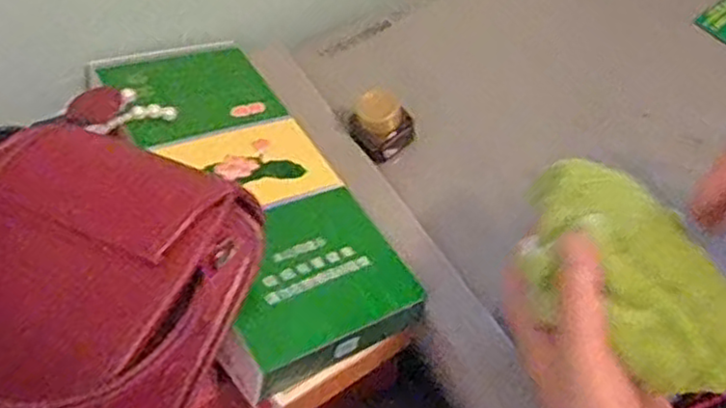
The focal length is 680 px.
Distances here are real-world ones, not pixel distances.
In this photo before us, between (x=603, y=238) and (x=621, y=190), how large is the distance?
0.123ft

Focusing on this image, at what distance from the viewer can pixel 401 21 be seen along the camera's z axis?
0.58 m

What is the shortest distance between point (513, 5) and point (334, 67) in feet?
0.54

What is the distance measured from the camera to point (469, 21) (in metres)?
0.57

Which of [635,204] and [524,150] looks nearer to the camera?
[635,204]

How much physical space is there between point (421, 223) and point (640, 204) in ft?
0.55

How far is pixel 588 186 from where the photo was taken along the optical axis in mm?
342

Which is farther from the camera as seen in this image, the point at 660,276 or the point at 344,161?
the point at 344,161

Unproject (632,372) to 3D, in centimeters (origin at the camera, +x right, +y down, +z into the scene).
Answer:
(12.4, 7.7, 31.0)

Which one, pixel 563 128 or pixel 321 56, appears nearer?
pixel 563 128

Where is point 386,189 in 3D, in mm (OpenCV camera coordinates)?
(17, -11, 481)

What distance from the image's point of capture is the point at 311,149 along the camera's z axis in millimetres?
497

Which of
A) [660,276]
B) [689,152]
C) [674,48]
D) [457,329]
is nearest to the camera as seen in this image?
[660,276]

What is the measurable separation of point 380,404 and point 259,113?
10.19 inches

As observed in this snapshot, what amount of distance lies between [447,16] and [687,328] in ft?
1.15

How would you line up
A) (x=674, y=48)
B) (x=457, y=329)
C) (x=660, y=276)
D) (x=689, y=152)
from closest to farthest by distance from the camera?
(x=660, y=276)
(x=457, y=329)
(x=689, y=152)
(x=674, y=48)

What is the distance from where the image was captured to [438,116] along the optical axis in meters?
0.52

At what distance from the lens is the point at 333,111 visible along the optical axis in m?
0.53

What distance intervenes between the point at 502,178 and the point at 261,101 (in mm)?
191

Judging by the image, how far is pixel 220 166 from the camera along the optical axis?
47.4cm

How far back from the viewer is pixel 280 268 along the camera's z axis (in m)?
0.42

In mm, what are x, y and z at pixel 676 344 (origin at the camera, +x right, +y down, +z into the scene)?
(146, 65, 309)

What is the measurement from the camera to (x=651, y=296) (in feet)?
1.02
